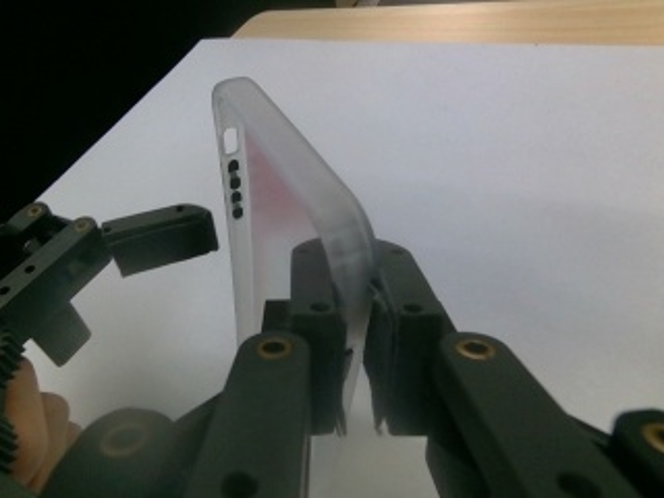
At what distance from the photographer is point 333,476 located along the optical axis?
0.210 m

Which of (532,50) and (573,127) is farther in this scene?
(532,50)

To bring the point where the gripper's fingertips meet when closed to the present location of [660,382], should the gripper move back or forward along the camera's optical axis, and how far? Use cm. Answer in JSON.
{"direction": "forward", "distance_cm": 8.2}

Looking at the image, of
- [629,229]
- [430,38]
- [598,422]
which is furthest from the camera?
[430,38]

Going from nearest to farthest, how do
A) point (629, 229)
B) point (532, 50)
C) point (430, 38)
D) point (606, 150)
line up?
point (629, 229)
point (606, 150)
point (532, 50)
point (430, 38)

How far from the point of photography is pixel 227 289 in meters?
0.296

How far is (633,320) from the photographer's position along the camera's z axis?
212mm

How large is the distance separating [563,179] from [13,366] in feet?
0.922

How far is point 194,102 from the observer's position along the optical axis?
466 millimetres

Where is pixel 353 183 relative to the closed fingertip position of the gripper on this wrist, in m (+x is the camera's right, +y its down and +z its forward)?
(0.013, -0.053, 0.208)

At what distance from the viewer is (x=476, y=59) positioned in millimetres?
360

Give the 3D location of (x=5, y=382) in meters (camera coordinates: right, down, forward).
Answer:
(-0.102, 0.042, 0.135)

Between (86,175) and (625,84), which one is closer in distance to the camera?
(625,84)

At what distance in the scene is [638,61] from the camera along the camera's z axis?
1.007 ft

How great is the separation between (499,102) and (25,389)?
0.320 m

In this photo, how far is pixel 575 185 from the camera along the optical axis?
0.264 metres

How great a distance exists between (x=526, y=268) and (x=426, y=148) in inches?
4.58

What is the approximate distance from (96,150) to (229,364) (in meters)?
0.339

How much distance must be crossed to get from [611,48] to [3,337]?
38.8cm

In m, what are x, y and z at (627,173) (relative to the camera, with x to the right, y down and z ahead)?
(0.164, -0.042, 0.258)

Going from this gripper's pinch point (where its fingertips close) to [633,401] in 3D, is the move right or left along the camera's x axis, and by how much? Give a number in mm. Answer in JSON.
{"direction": "right", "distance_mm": 122}

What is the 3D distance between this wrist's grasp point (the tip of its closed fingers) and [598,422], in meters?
0.150

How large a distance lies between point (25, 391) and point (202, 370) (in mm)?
125

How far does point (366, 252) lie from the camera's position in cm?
7.6

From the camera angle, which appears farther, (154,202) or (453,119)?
(154,202)

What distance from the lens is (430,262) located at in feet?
0.864

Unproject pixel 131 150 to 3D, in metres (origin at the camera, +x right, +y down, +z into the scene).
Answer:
(-0.205, -0.101, 0.450)
